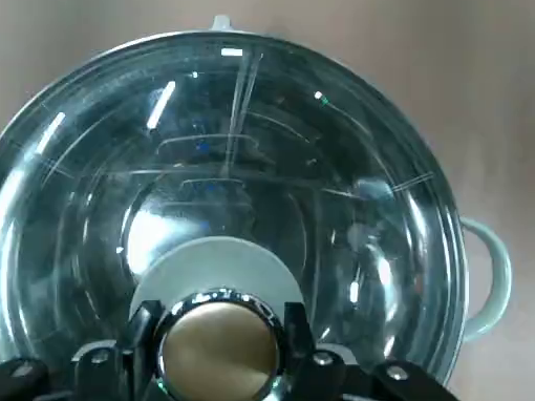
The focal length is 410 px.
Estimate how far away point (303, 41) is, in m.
0.315
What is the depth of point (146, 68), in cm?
20.3
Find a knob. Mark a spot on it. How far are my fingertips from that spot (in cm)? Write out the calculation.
Where the fingertips would meet: at (222, 321), depth: about 15.6 cm
Knob: at (219, 346), depth: about 13.5 cm
Ahead = object depth - fingertip depth = 13.5 - 15.6 = -2.1 cm
Right of the fingertips: about 0.0 cm
Down from the fingertips: about 0.2 cm
Distance = sqrt(ahead^2 + right^2 + down^2) = sqrt((-2.1)^2 + 0.0^2 + 0.2^2) = 2.1 cm
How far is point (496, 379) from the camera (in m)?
0.341
